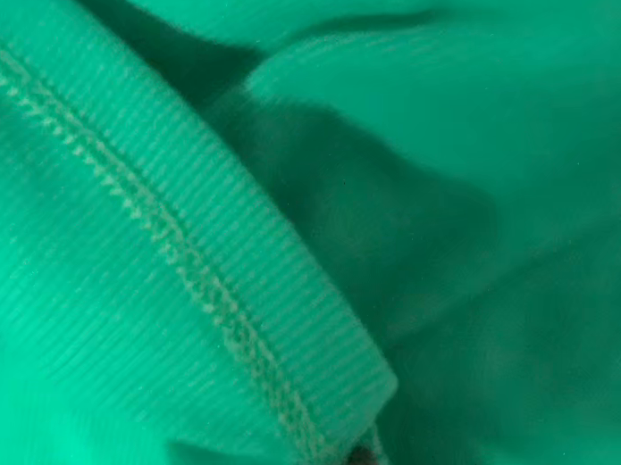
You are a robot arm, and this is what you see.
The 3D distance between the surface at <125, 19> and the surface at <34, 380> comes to 68 millimeters.
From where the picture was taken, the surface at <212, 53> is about 100 millimeters away.
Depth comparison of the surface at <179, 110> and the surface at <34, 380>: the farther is the surface at <34, 380>.
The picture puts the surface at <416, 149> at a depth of 104 millimeters.
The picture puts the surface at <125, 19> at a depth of 98 millimeters.
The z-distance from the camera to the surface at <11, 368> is 121 millimeters.
